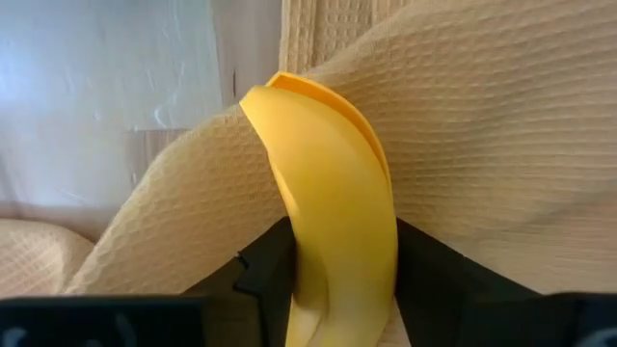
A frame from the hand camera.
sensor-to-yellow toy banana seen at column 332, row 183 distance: 3.2 in
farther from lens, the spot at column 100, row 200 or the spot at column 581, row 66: the spot at column 100, row 200
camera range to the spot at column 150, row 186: 4.1 in
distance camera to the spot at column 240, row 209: 4.0 in
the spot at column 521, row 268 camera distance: 4.2 in
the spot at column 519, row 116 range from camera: 3.5 in
